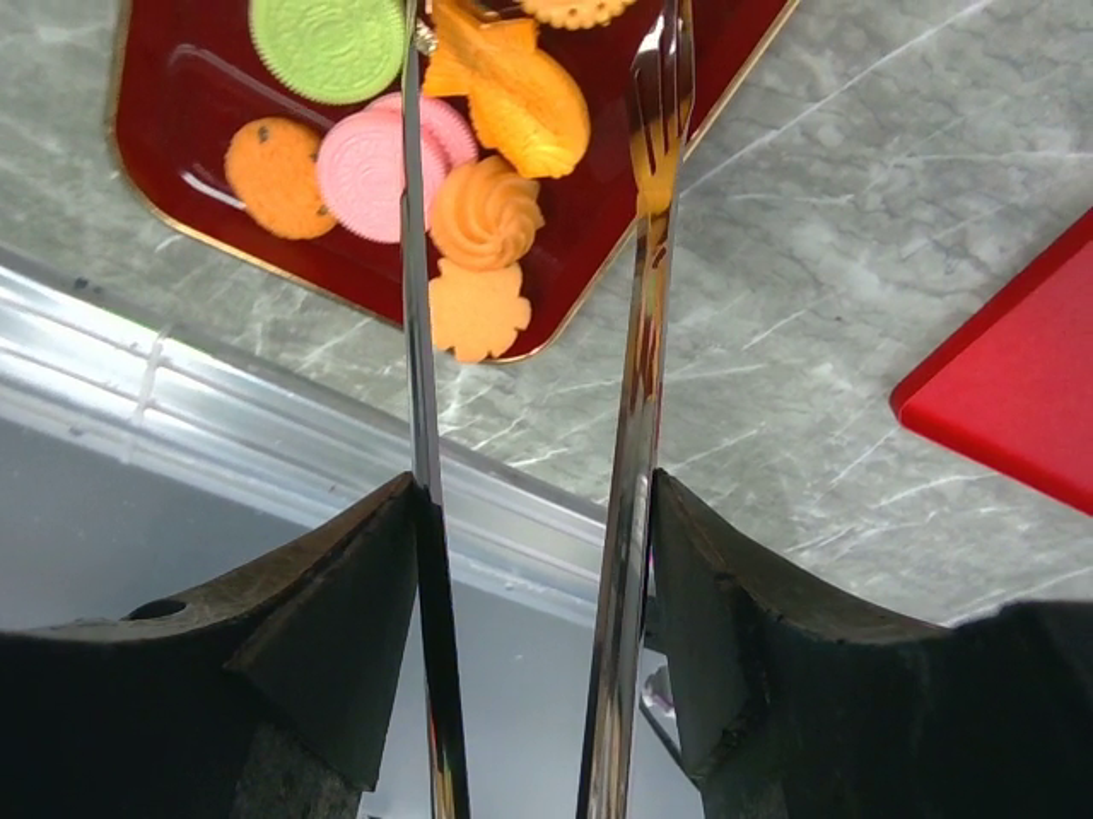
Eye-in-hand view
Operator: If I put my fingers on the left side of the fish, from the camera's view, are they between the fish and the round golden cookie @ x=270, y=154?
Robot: yes
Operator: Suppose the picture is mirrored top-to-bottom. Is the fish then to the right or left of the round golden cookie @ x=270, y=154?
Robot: right
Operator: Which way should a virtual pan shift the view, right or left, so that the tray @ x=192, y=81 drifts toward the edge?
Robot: right
